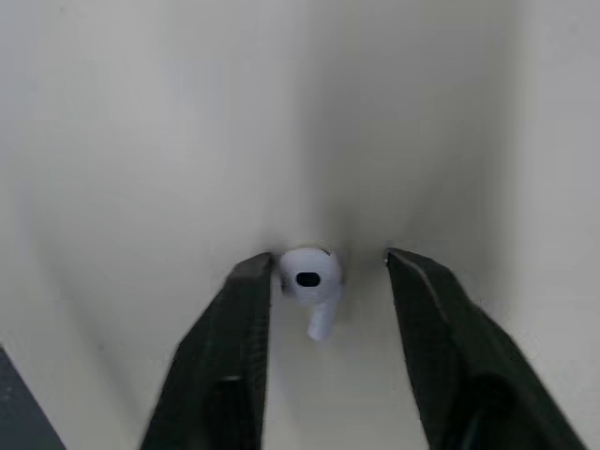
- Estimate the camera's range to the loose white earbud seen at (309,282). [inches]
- About 3.9 in.
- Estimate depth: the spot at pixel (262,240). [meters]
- Roughly 0.099 m.
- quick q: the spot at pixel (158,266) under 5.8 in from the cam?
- yep
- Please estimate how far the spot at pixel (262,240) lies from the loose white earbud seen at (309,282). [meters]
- About 0.017 m apart.
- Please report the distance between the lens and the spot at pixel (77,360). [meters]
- It's 0.117 m away.
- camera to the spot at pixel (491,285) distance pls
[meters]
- Maybe 0.102 m.
